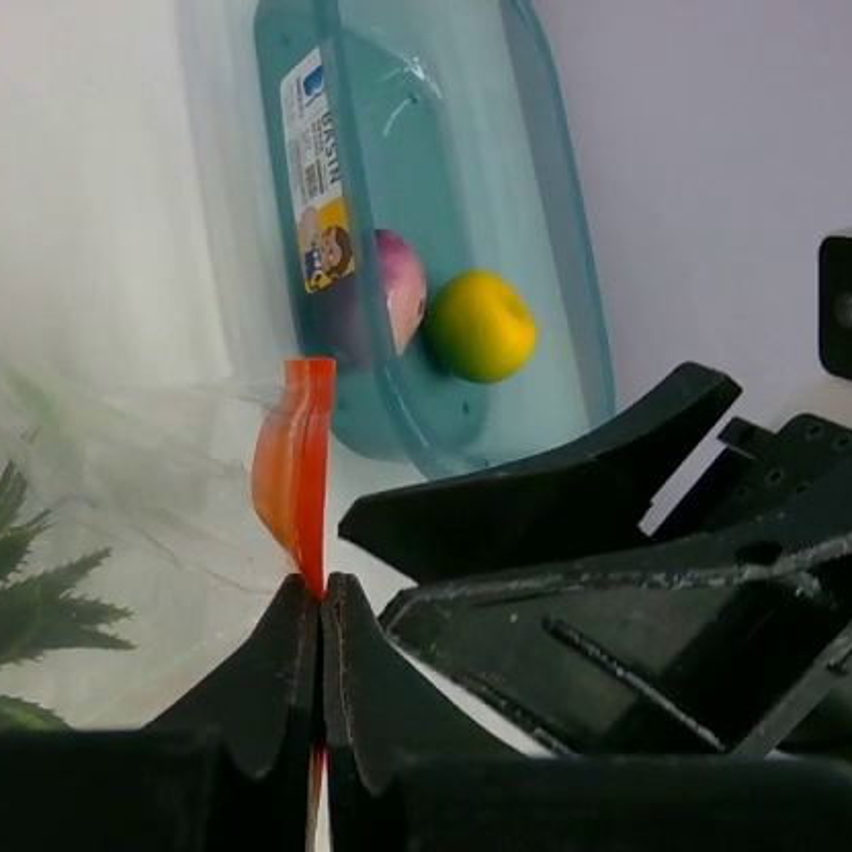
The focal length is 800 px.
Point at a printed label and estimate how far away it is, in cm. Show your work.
Pixel: (308, 117)
Edge pixels: (300, 64), (331, 283)
Apparent size = √((331 - 300)² + (283 - 64)²) = 221 px
True size ≈ 12.3 cm
Depth = focal length × true size / apparent size = 800 × 12.3 / 221 = 44.5 cm
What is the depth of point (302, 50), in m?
0.429
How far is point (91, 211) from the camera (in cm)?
38.3
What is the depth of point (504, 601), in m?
0.178
